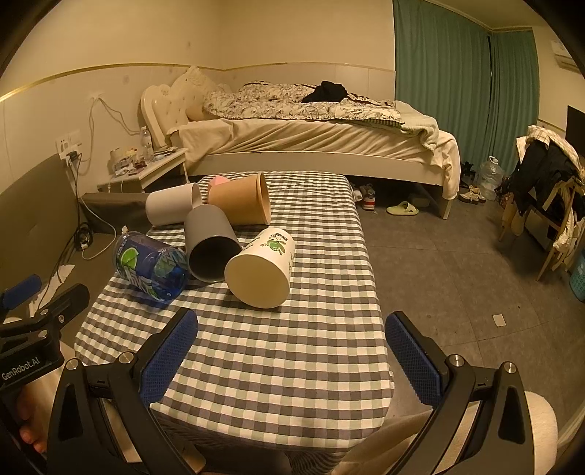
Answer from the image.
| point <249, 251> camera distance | 21.9 centimetres |
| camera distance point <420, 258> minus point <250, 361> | 86.1 centimetres |
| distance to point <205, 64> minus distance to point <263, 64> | -34.8 centimetres |
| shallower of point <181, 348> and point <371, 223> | Point <181, 348> |
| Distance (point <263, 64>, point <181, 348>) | 297.5 centimetres |
